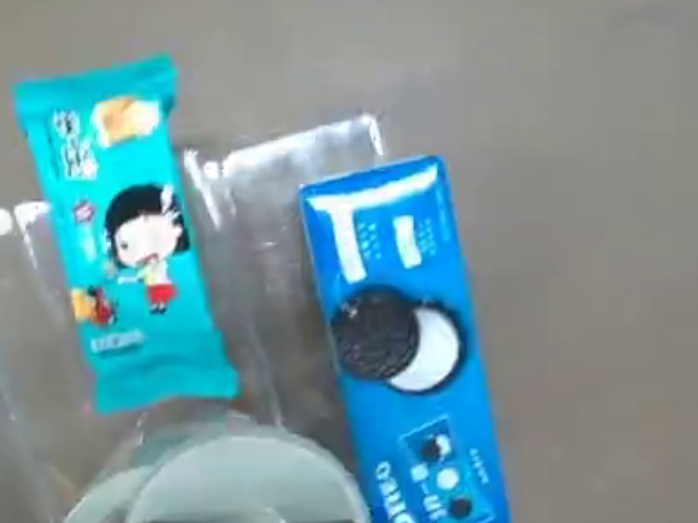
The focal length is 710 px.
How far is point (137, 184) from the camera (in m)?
0.242
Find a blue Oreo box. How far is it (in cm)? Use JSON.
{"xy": [381, 225], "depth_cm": 28.9}
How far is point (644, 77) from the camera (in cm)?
36.5
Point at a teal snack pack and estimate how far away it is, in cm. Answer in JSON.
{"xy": [97, 124], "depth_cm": 24.0}
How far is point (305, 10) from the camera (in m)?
0.353
